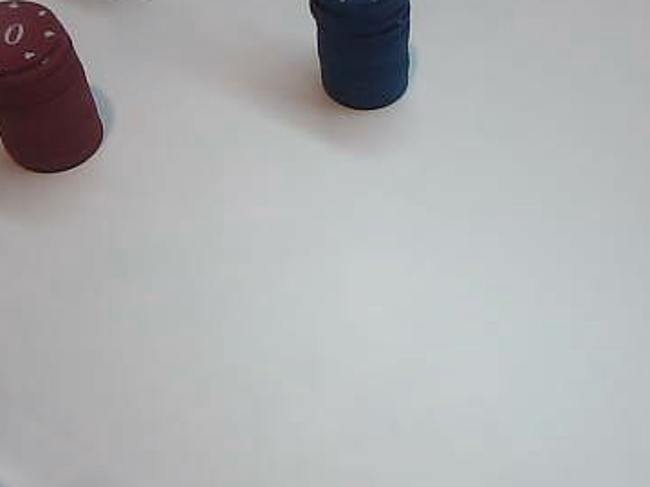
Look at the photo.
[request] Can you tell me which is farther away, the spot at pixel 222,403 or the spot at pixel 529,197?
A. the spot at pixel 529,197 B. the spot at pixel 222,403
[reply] A.
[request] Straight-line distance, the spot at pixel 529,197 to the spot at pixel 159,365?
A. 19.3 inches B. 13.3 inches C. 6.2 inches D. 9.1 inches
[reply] C.
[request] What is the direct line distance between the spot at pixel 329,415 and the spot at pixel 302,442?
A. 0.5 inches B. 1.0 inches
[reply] A.
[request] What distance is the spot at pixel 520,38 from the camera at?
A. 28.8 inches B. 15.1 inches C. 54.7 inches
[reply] B.
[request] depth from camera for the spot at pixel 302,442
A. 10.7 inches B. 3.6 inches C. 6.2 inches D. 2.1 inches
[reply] A.
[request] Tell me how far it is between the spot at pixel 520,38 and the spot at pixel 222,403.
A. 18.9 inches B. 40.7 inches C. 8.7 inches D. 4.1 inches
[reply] C.
